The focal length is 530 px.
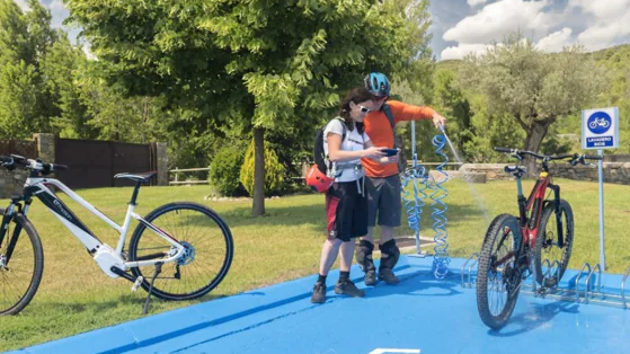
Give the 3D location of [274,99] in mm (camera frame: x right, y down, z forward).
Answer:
(-679, -1290, 8860)

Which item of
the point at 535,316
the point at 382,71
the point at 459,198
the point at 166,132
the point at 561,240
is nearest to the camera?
the point at 535,316

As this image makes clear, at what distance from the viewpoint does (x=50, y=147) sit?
71.1 ft

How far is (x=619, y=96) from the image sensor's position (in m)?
80.3

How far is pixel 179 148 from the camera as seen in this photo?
110ft

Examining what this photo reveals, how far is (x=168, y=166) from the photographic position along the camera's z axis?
110ft

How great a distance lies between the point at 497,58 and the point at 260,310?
87.8 ft

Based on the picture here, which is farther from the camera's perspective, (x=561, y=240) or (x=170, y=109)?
(x=170, y=109)

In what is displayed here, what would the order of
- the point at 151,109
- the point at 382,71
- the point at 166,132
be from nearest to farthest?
the point at 382,71, the point at 166,132, the point at 151,109

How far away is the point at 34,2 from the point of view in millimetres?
37877

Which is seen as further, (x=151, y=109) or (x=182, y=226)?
(x=151, y=109)

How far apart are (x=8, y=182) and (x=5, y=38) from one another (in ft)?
75.6

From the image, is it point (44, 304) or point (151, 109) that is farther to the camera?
point (151, 109)

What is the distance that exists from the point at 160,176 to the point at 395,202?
76.0 ft

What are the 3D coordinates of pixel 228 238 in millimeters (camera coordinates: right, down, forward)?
(-810, 573, 4939)

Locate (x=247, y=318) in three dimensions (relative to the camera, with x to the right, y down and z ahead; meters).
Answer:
(-0.55, 1.15, 4.31)

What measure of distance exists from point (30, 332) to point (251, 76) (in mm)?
6483

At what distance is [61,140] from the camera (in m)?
22.7

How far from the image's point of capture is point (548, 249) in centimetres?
502

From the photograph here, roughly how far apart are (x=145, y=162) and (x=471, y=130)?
27039mm

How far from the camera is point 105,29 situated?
979 centimetres

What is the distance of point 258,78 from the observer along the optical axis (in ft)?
30.6

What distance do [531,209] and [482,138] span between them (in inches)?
1503
